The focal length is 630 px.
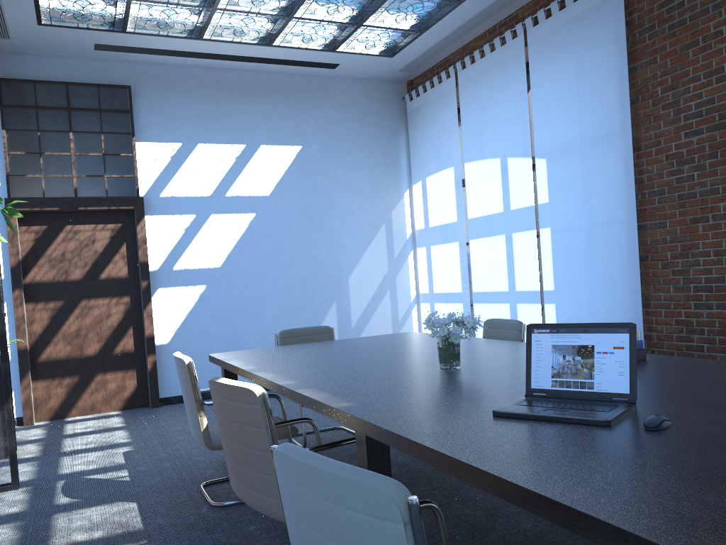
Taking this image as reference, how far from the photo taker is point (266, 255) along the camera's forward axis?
7898 mm

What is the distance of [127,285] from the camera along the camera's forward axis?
7.28 meters

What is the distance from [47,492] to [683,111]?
17.8 feet

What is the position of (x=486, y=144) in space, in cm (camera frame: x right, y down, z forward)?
(138, -172, 705)

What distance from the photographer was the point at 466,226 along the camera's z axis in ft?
27.9

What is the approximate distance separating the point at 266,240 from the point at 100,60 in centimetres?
275

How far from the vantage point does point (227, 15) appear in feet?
20.5

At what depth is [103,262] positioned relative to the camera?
7170 millimetres

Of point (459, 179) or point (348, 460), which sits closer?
point (348, 460)

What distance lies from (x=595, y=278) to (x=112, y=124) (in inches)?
214

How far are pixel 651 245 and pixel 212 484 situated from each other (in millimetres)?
3930

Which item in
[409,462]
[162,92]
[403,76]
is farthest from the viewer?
[403,76]

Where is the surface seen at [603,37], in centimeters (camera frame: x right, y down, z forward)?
(207, -224, 541)

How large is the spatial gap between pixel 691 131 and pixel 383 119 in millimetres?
4536

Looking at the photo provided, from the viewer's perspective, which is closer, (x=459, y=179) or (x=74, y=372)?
(x=74, y=372)

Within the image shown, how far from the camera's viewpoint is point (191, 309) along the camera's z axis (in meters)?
7.51

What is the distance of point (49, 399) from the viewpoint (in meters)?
6.94

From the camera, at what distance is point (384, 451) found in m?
2.43

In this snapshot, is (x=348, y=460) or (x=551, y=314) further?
(x=551, y=314)

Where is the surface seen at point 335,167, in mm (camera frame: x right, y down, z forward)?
(-360, -1710, 8287)

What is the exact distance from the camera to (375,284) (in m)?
8.51

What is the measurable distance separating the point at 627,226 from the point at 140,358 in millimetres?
5397

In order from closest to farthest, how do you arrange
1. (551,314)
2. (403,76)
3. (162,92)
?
(551,314)
(162,92)
(403,76)
